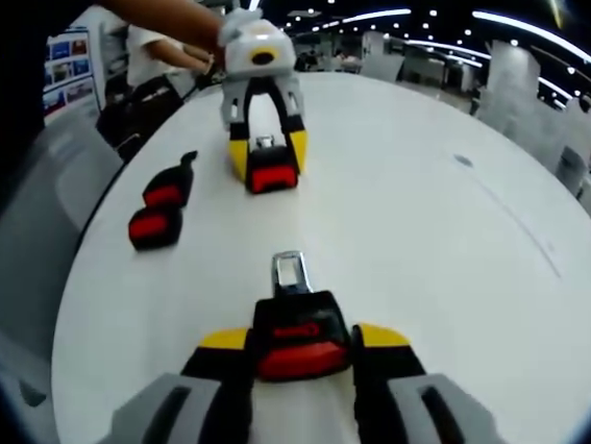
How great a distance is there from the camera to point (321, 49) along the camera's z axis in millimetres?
4723

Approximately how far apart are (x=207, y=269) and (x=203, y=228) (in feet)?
0.163

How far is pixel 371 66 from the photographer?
126.4 centimetres

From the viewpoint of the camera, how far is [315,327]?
0.319 ft

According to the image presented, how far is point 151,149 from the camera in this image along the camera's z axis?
1.294ft

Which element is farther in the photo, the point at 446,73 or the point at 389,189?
the point at 446,73

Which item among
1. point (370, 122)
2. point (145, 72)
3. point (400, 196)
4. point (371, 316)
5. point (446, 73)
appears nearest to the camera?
point (371, 316)

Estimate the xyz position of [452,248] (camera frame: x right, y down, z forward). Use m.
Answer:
(0.141, 0.022, 0.160)

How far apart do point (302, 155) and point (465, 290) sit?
0.211m

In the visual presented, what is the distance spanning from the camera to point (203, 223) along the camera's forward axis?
0.200m

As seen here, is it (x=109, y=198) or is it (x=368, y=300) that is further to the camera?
(x=109, y=198)

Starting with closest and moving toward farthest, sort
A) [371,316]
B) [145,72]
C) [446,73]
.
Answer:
1. [371,316]
2. [145,72]
3. [446,73]

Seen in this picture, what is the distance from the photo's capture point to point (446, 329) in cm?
10.9

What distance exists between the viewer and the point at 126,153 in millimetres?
1239

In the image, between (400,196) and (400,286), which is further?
(400,196)

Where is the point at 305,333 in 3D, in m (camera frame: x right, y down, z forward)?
(0.005, 0.053, 0.095)

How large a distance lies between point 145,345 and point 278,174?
0.192 metres

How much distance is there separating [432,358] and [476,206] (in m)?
0.201

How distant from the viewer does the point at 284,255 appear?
161 mm

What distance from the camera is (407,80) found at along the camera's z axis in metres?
4.443

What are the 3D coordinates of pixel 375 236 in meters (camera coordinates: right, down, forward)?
(0.068, 0.011, 0.176)

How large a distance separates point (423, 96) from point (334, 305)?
3.724 feet

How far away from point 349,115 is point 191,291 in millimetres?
465
